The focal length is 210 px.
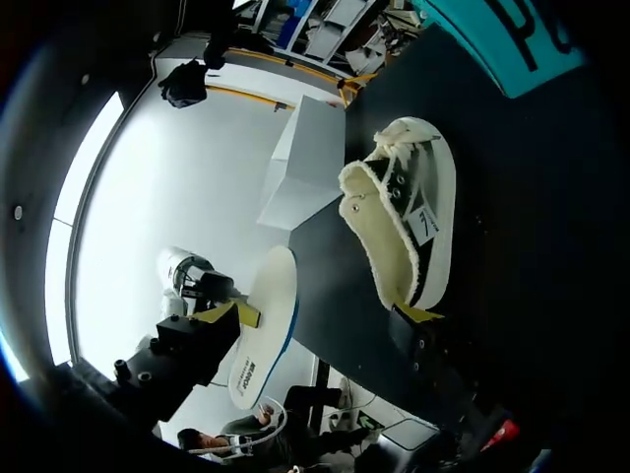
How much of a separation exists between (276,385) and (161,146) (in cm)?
233.9

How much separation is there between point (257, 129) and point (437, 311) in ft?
6.34

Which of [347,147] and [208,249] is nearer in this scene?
[347,147]

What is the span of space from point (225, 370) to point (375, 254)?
167.9cm

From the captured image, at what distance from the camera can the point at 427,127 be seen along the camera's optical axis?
0.680ft

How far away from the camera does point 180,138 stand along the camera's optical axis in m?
1.40

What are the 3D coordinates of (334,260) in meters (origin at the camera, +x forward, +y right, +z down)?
(0.446, 0.039, 0.057)

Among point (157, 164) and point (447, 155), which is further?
point (157, 164)

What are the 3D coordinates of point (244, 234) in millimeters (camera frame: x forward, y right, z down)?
(1534, -550, -3)

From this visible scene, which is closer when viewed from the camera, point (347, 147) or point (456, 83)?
point (456, 83)

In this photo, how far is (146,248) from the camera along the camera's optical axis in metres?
1.18

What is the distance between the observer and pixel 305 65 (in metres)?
1.71

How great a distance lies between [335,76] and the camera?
6.058ft

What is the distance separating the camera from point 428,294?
18.4 centimetres

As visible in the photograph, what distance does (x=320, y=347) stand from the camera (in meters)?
0.41

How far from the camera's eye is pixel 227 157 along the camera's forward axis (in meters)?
1.55

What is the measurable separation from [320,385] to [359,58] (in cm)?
335.6

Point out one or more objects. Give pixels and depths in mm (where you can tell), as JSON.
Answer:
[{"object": "white box", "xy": [306, 163], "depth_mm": 442}, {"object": "insole", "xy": [269, 319], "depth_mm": 214}, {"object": "teal box", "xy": [512, 40]}, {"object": "shoe", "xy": [404, 222], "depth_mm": 178}]
